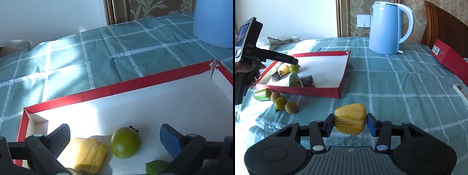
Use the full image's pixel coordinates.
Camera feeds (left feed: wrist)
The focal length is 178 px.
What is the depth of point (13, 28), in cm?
52.6
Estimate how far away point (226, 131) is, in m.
0.199
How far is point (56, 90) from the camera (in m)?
0.314
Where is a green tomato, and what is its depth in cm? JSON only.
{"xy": [126, 142], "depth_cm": 18.2}
